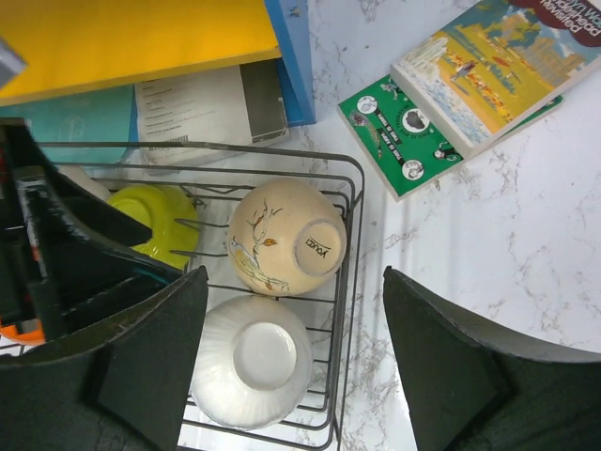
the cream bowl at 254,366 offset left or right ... Left: 3.3 centimetres
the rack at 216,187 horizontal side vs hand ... Left
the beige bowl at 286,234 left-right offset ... Left: 0.7 centimetres
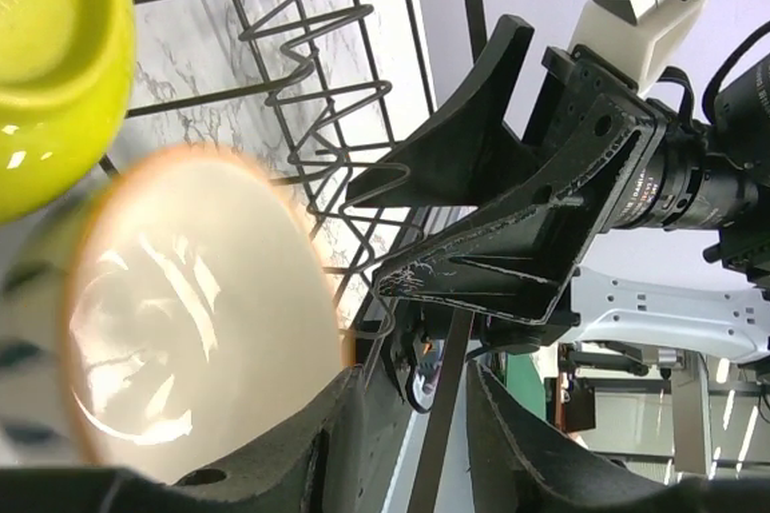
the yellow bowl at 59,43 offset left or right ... Left: 6.3 centimetres
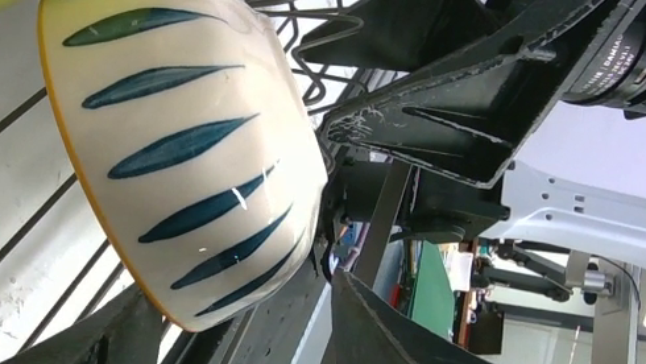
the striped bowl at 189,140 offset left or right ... Left: 1.1 centimetres
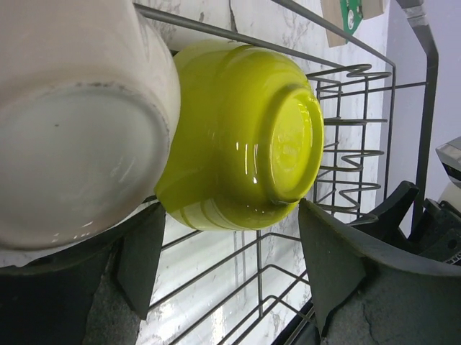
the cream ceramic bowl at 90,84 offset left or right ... Left: 3.1 centimetres
